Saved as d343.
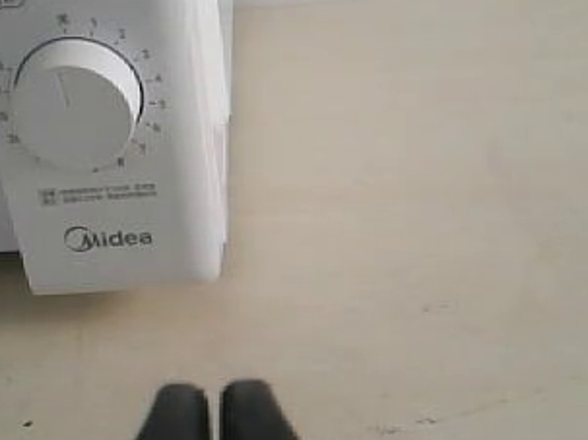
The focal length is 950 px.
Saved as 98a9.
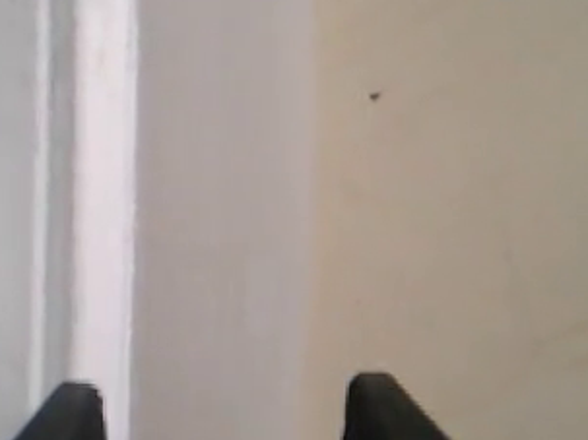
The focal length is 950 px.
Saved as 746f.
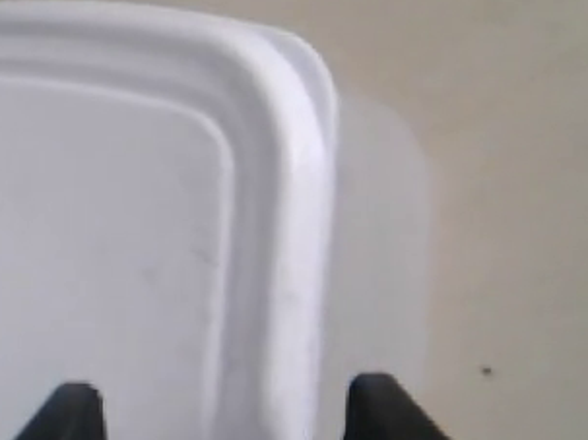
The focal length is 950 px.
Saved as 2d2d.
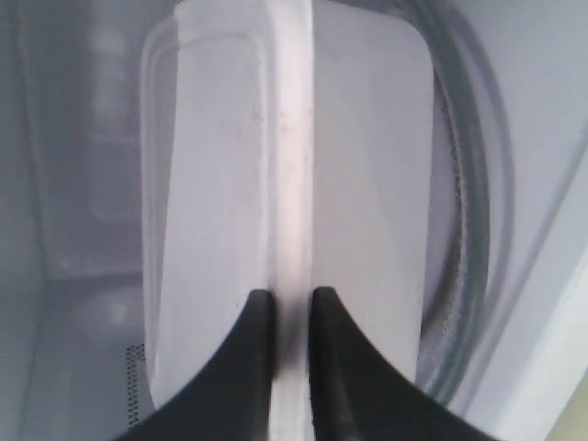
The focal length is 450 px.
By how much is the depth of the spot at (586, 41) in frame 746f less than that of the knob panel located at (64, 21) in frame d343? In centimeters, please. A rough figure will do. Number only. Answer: 15
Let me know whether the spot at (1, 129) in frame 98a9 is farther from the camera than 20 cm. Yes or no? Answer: No
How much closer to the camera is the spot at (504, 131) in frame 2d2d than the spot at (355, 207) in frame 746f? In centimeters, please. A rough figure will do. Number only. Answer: 6
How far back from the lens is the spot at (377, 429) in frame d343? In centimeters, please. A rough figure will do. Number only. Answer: 35
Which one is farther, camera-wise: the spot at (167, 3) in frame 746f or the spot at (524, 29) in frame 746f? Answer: spot at (167, 3) in frame 746f
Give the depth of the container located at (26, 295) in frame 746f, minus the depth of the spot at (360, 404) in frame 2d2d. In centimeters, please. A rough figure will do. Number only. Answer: 11
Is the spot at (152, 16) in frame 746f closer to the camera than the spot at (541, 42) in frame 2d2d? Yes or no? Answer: No
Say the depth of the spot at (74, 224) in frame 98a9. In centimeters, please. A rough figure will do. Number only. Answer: 14
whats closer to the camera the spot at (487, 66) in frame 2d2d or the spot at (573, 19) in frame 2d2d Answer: spot at (573, 19) in frame 2d2d
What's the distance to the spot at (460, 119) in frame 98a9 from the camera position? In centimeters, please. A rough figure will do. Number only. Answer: 17
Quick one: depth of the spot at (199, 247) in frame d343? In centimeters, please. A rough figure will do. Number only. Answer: 38
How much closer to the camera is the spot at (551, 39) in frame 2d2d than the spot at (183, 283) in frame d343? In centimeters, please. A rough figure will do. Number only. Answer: 29
